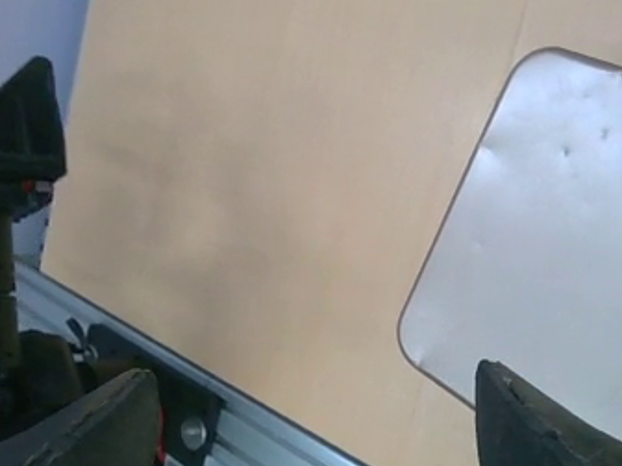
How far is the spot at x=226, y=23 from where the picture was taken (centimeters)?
Somewhere near 63.2 centimeters.
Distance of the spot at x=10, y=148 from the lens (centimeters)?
46.7 centimeters or so.
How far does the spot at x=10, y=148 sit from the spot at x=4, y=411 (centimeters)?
Close to 18.6 centimeters.
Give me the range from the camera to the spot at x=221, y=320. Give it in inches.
Depth: 23.9 inches.
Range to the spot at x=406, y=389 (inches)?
Somewhere near 18.8 inches.
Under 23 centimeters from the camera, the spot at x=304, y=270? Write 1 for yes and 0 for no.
0
